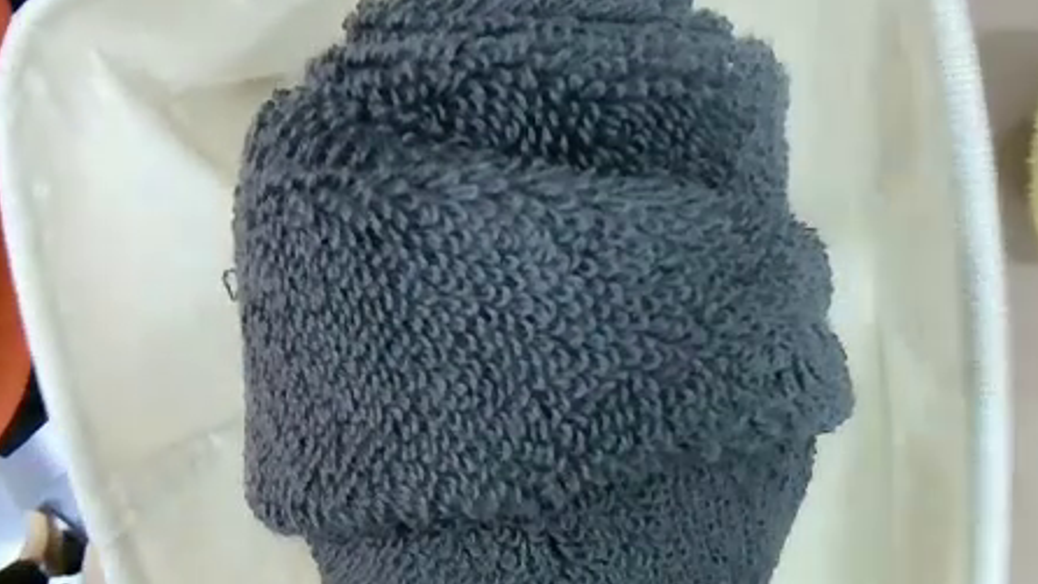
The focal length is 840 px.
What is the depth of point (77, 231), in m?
0.203
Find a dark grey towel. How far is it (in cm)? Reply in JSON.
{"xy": [541, 336], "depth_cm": 7.5}
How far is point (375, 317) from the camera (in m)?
0.076
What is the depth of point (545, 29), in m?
0.075
